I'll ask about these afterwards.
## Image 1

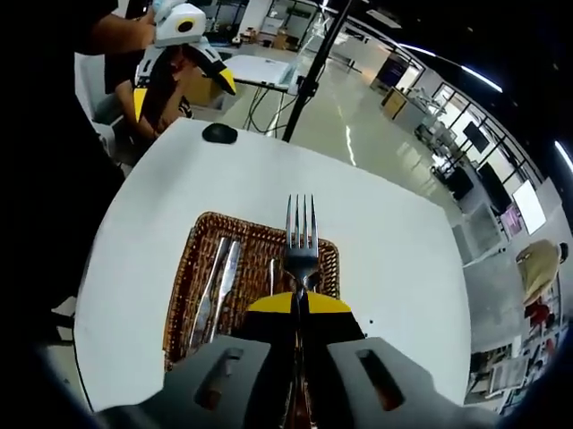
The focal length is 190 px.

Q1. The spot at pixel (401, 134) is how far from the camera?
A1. around 377 centimetres

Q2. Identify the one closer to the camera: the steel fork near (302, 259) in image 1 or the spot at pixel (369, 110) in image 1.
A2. the steel fork near (302, 259) in image 1

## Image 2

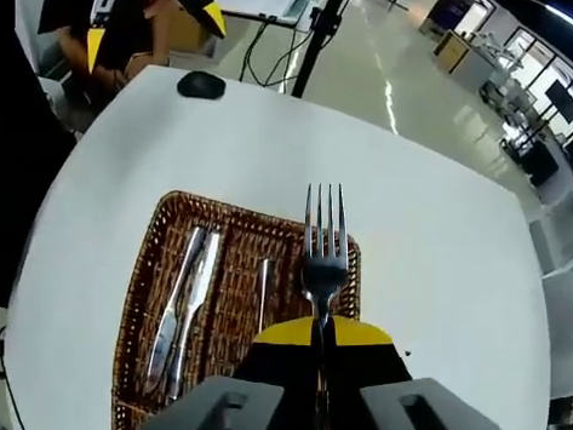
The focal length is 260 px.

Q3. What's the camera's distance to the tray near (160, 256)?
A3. around 30 centimetres

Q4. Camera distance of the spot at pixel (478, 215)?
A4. around 50 centimetres

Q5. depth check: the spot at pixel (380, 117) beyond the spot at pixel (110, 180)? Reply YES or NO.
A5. YES

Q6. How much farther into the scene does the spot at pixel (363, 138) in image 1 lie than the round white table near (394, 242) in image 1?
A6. around 226 centimetres

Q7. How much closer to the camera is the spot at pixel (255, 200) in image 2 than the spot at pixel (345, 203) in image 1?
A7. 12 centimetres

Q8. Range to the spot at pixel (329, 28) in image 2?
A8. around 53 centimetres

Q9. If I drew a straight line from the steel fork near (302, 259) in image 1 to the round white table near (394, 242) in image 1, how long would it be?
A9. around 44 centimetres

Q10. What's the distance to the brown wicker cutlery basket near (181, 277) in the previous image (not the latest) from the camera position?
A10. around 22 centimetres

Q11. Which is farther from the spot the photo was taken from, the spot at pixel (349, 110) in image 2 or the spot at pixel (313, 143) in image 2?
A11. the spot at pixel (349, 110) in image 2

